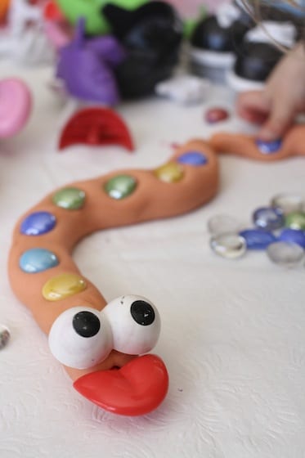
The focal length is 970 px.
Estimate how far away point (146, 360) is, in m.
0.378
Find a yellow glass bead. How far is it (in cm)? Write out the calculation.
Location: (63, 286)
Edge pixels: (42, 293), (84, 280)
Apparent size = √((84 - 42)² + (293 - 280)²) = 44 px
Real size ≈ 1.8 cm
Distance = focal length × real size / apparent size = 970 × 1.8 / 44 = 39.7 cm
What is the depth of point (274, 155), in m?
0.550
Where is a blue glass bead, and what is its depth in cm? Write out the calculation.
Location: (38, 260)
Edge pixels: (19, 262), (57, 258)
Apparent size = √((57 - 19)² + (262 - 258)²) = 38 px
Real size ≈ 1.7 cm
Distance = focal length × real size / apparent size = 970 × 1.7 / 38 = 43.4 cm
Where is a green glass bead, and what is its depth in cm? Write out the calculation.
Location: (120, 186)
Edge pixels: (105, 190), (136, 181)
Apparent size = √((136 - 105)² + (190 - 181)²) = 32 px
Real size ≈ 1.6 cm
Distance = focal length × real size / apparent size = 970 × 1.6 / 32 = 48.5 cm
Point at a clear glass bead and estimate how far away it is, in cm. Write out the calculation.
Location: (285, 253)
Edge pixels: (266, 251), (303, 256)
Apparent size = √((303 - 266)² + (256 - 251)²) = 37 px
Real size ≈ 1.7 cm
Distance = focal length × real size / apparent size = 970 × 1.7 / 37 = 44.6 cm
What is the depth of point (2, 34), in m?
0.695
